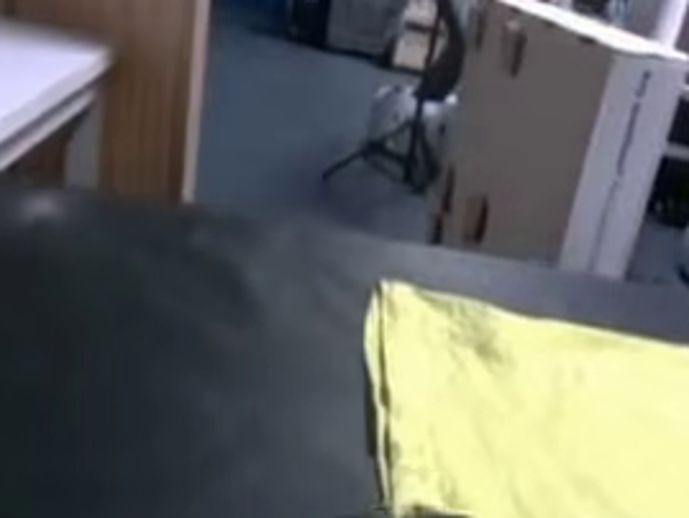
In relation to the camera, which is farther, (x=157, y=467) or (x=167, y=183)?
(x=167, y=183)

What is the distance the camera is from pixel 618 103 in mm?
1146

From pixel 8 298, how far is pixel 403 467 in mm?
208

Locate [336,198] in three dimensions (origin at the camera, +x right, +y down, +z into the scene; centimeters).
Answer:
(-2.7, -22.6, 328.7)

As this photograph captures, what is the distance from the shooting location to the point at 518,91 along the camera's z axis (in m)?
1.446

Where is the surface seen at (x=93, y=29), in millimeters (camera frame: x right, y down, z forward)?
(-326, -295, 1127)

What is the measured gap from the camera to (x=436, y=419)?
14.36 inches

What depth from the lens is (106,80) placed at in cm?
111.5

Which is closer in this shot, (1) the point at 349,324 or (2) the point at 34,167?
(1) the point at 349,324

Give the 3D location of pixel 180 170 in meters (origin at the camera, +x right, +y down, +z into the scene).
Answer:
(-0.200, -0.106, 1.049)

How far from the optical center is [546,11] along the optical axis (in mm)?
1494

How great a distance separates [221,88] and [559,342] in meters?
4.308

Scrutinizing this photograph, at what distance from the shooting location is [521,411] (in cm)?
38.2

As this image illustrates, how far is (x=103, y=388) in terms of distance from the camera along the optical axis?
1.138ft

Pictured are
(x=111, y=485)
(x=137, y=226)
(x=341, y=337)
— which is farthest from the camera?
(x=137, y=226)

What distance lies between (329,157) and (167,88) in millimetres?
2780

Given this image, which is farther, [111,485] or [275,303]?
[275,303]

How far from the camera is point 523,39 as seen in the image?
145.0 centimetres

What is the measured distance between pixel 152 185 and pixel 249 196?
6.760 feet

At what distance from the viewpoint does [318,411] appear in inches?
14.10

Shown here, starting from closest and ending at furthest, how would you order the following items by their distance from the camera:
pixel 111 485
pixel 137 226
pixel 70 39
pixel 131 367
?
pixel 111 485 < pixel 131 367 < pixel 137 226 < pixel 70 39

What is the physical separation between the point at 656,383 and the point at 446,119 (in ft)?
11.379

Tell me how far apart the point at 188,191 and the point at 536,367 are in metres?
0.718
